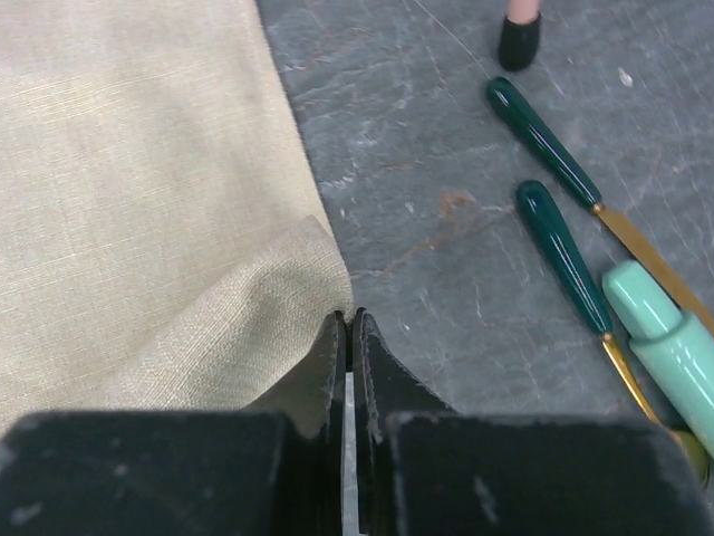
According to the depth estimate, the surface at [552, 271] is 10 in from the camera.
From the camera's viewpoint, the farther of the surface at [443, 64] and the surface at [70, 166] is the surface at [443, 64].
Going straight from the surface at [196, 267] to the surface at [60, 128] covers 3 in.
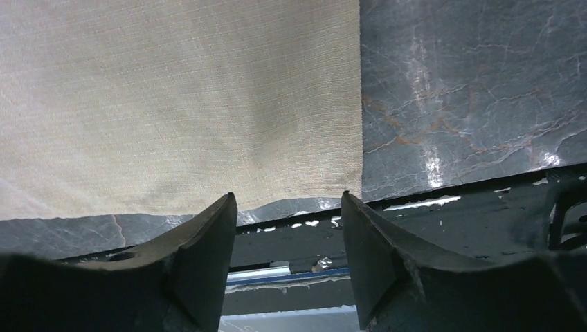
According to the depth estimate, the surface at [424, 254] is 3 in from the camera.
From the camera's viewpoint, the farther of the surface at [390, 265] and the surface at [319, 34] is the surface at [319, 34].
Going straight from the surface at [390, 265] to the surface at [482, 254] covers 7 in.
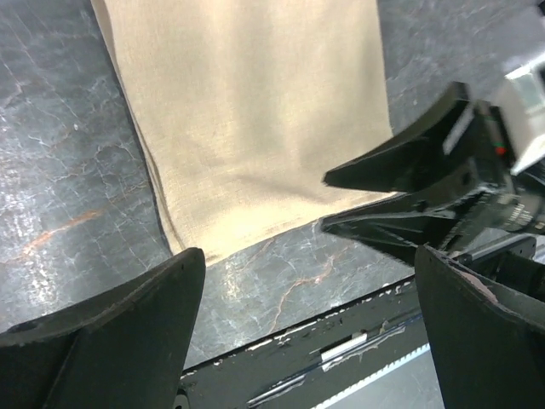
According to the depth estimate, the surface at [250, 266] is 14 in from the camera.
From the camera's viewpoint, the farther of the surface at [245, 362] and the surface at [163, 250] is the surface at [245, 362].
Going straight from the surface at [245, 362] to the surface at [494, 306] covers 14 in.
